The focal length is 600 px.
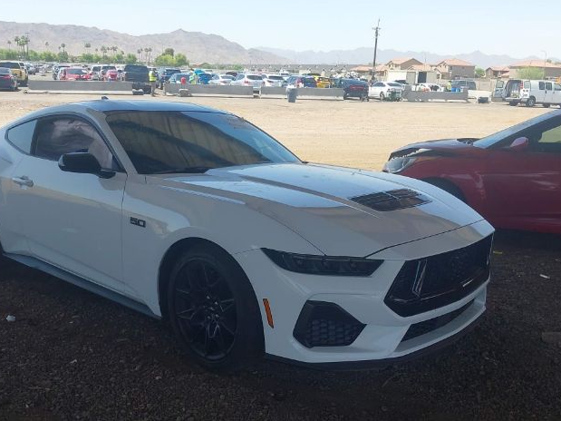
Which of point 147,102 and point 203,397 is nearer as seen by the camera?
point 203,397

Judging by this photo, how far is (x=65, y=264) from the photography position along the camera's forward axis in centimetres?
445

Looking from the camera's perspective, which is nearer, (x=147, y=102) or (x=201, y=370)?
(x=201, y=370)

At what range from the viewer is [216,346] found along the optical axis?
11.6 feet

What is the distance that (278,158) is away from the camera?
15.8ft

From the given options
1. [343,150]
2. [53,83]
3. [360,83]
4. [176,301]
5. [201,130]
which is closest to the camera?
[176,301]

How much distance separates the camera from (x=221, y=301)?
3389 millimetres

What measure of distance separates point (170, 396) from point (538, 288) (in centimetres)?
348

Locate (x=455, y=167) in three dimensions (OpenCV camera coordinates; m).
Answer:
(1.97, -0.48, 6.80)

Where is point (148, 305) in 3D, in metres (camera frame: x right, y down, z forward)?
(-0.86, 0.61, 3.85)

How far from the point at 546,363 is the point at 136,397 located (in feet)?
8.57

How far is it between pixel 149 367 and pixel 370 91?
1812 inches

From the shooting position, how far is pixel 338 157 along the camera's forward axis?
13606 mm

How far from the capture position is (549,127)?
6608 mm

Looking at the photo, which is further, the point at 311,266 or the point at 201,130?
the point at 201,130

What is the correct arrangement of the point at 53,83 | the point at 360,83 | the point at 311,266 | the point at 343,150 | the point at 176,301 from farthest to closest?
1. the point at 360,83
2. the point at 53,83
3. the point at 343,150
4. the point at 176,301
5. the point at 311,266

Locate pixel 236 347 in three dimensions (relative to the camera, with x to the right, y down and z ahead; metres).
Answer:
(-0.24, 0.76, 3.33)

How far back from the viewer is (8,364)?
12.1 ft

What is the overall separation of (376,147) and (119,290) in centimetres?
1268

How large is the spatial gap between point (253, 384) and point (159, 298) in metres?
0.80

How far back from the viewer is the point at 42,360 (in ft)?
12.3

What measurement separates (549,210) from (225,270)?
4334 mm

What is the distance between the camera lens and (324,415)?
3219 millimetres
